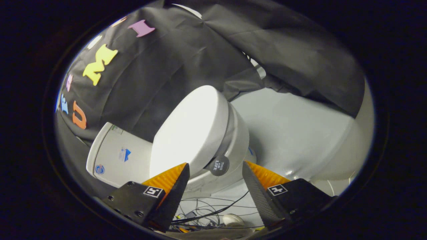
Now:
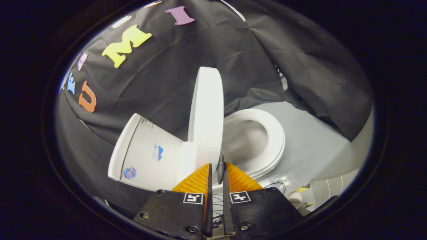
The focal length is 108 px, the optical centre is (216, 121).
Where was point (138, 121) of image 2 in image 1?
[109, 129]
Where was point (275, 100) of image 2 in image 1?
[254, 89]
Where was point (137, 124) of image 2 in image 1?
[107, 131]
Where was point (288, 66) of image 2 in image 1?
[251, 47]
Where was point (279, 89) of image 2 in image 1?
[255, 76]
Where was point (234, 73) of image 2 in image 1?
[202, 70]
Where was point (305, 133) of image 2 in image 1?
[293, 118]
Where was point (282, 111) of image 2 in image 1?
[262, 98]
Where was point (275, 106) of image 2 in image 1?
[255, 95]
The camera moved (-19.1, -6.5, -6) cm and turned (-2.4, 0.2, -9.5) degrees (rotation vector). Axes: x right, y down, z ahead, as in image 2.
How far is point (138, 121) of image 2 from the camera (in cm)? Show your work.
Same point in image 1: (109, 129)
Lens distortion: too large to triangulate
Estimated depth ≈ 39.1 cm
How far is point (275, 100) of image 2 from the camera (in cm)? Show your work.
Same point in image 1: (254, 89)
Lens distortion: too large to triangulate
Estimated depth ≈ 93.2 cm
